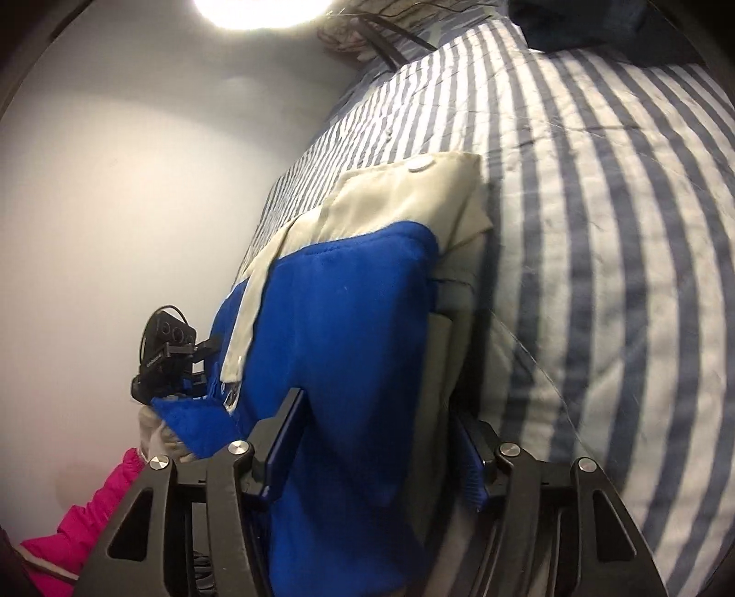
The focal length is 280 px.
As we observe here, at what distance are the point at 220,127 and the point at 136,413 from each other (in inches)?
29.64

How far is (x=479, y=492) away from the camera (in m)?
0.068

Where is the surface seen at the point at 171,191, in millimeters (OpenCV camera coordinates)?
(-471, -302, 504)

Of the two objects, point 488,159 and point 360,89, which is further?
point 360,89

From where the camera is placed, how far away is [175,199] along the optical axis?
514 mm

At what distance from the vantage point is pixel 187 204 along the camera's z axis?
534mm

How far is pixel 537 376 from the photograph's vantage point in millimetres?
81

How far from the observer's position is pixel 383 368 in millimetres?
93

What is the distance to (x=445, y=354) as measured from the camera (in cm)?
11.0

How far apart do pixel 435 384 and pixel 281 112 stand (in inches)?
36.17

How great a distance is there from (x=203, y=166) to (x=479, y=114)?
26.88 inches

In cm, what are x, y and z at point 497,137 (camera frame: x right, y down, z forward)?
(7.4, -10.4, 12.5)

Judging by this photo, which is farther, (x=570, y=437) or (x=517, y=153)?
(x=517, y=153)

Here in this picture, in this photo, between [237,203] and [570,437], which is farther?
[237,203]

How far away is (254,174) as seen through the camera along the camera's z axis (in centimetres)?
63.9

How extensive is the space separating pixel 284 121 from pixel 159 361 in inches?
30.48

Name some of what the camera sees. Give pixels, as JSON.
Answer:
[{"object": "snap button", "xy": [421, 164]}, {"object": "plain wall", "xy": [138, 184]}, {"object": "quilt", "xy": [620, 230]}]

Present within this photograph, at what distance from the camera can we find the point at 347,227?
159 mm
